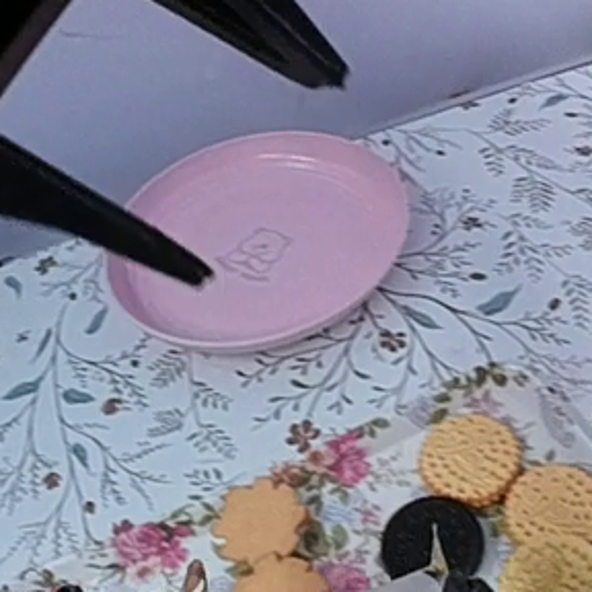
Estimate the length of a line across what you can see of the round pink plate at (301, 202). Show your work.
Actual size ≈ 19.6 cm
Edges: (111, 291), (408, 192)
Size in the image = √((408 − 111)² + (291 − 192)²) = 313 px
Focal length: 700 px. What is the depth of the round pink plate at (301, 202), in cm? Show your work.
Distance = focal length × actual size / size in the image = 700 × 19.6 / 313 = 43.8 cm
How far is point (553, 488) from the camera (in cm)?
28.4
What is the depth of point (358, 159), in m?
0.47
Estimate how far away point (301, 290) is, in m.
0.42
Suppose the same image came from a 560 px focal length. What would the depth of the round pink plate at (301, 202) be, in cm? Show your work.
Distance = focal length × actual size / size in the image = 560 × 19.6 / 313 = 35.1 cm
